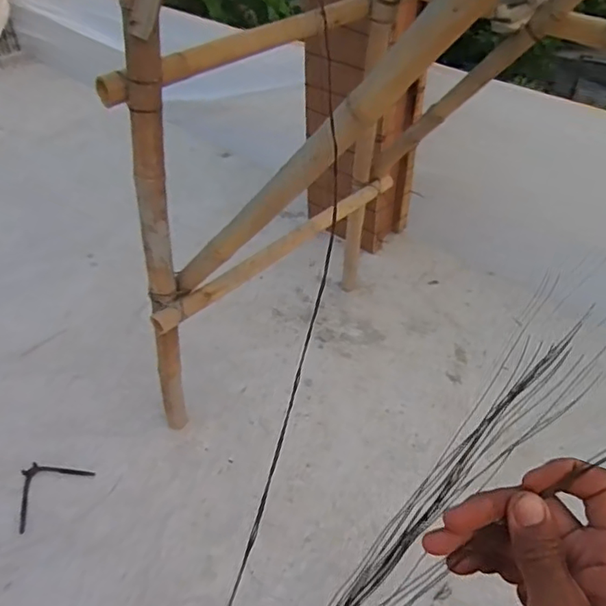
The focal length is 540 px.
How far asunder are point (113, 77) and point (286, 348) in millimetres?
1244

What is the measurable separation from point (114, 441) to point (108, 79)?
1.181 metres

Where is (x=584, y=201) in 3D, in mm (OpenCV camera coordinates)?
(1116, -404, 2074)

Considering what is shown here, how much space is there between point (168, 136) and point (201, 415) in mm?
1481

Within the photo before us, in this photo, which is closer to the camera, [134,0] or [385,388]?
[134,0]

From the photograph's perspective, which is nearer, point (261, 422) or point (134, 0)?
point (134, 0)

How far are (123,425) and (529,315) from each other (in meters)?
1.513

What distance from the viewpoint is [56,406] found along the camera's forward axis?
1.887 m

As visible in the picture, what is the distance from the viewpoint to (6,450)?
176.0 cm

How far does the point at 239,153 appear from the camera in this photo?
2.767 meters

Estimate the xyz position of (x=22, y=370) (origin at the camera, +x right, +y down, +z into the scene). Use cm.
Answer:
(-97.5, 23.4, 197.4)

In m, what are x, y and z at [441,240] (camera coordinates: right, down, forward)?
(0.636, -0.289, 2.448)

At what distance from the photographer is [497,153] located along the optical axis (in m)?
2.216

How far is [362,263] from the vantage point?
2.432 m

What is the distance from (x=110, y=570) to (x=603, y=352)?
1.663 meters

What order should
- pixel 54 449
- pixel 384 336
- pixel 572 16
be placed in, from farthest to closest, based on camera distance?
pixel 384 336, pixel 54 449, pixel 572 16

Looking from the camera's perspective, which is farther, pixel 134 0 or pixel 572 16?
pixel 572 16

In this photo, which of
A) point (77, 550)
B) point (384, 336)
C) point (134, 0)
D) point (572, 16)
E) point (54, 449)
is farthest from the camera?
point (384, 336)

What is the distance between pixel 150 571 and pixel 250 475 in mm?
386

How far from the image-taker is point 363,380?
6.106 ft

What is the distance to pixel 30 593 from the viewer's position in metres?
1.479

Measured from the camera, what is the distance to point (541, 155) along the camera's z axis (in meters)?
2.123

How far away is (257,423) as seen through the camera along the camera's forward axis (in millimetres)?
1866
